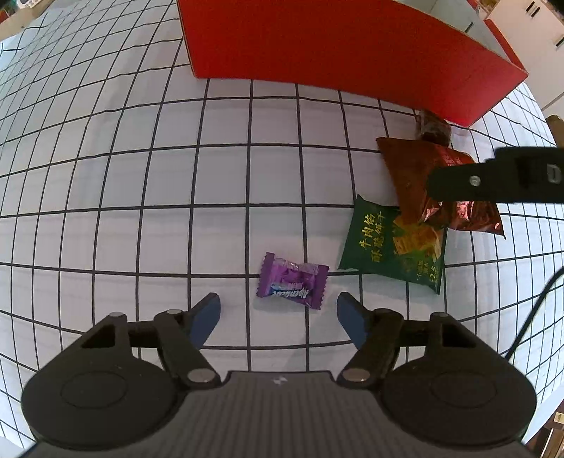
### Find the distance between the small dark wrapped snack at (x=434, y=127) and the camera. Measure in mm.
Approximately 177 mm

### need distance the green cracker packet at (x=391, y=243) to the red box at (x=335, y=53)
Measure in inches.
Approximately 5.6 in

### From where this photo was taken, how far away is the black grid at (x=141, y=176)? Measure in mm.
Approximately 172 mm

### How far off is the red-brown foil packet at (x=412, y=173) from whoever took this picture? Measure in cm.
Approximately 15.9 cm

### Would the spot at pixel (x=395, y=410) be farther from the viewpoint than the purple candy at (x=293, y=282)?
Nope

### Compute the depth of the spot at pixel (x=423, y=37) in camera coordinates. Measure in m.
Approximately 0.118 m

